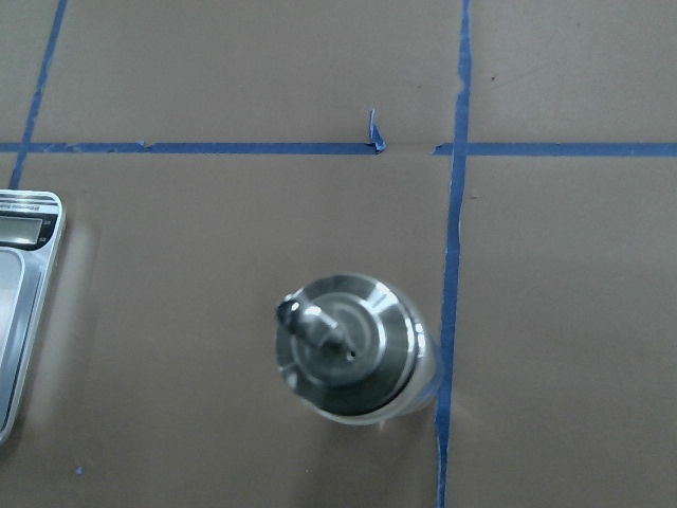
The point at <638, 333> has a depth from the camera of 30.5 cm.
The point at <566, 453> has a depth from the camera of 29.8 cm.
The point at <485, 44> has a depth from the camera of 37.6 cm.
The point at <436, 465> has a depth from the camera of 31.1 cm.
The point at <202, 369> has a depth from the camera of 36.1 cm.
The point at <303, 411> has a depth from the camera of 33.8 cm.
